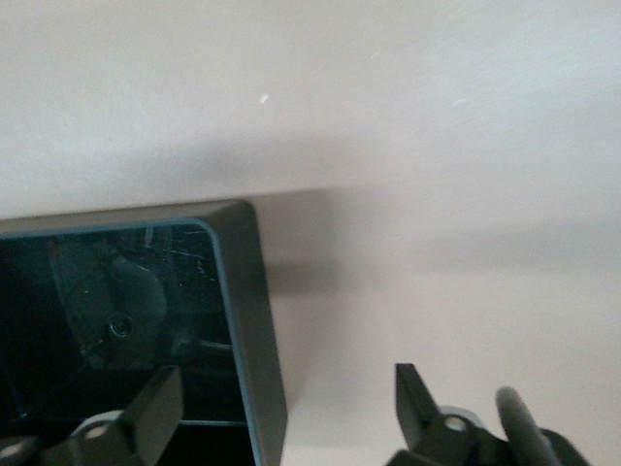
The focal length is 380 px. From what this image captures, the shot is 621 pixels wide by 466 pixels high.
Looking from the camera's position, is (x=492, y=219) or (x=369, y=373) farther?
(x=369, y=373)

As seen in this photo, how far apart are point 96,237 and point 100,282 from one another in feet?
0.141

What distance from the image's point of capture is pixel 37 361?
0.371m

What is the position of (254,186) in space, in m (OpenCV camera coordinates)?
(-0.046, -0.038, 0.299)

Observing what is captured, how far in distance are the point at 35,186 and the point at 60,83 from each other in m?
0.094

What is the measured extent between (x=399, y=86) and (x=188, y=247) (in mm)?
207

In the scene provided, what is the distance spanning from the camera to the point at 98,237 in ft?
1.066

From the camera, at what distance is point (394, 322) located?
0.314m

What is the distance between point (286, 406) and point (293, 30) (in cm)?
31.9

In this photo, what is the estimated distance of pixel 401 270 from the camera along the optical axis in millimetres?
301

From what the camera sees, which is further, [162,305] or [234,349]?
[162,305]

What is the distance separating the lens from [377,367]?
0.329m

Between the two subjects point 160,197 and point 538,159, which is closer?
point 538,159

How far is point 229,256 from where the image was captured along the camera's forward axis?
0.218 metres

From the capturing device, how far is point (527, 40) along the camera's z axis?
243 mm

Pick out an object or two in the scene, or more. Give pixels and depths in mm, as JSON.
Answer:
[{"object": "box wall", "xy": [251, 320], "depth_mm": 253}]

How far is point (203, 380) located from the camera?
13.72 inches

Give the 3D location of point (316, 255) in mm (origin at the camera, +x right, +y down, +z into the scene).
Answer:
(3, 17, 308)
